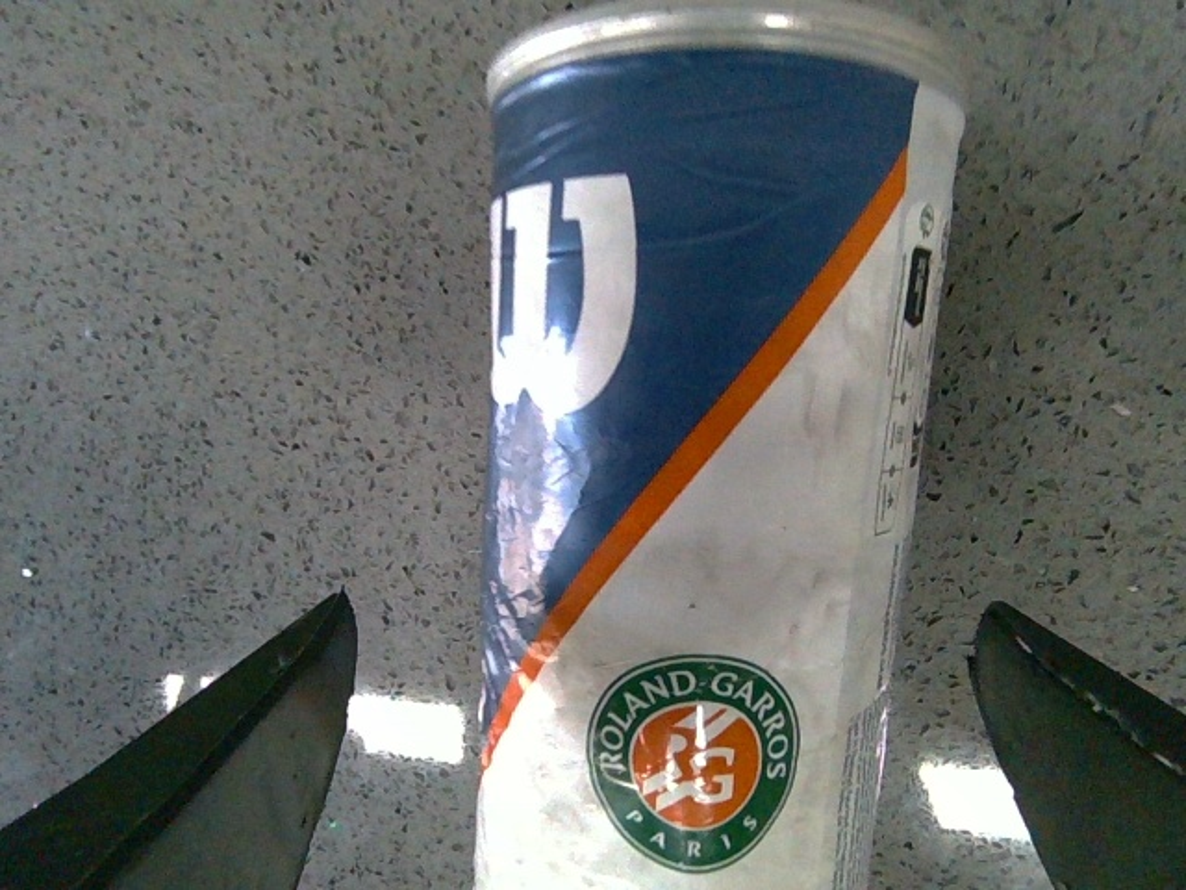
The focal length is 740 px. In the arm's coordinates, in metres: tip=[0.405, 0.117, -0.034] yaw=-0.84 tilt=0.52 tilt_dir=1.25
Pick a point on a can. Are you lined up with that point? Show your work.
Can: at (723, 204)
Going straight down, the gripper lands at: (651, 619)
Gap right in the image ≈ 0.009 m
Gap up in the image ≈ 0.052 m
Image right, in the arm's axes = (cos(yaw), sin(yaw)) = (cos(-0.84), sin(-0.84)) = (0.667, -0.745)
Image up, in the arm's axes = (-sin(yaw), cos(yaw)) = (0.745, 0.667)
Move = gap right × image right + gap up × image up = 0.009 × (0.667, -0.745) + 0.052 × (0.745, 0.667) = (0.045, 0.028) m
New position = tip + move = (0.405, 0.117) + (0.045, 0.028) = (0.450, 0.145) m
Length of the move = √(0.045² + 0.028²) = 0.053 m
Lined up (within 0.02 m)? 0.053 ≥ 0.02, so no
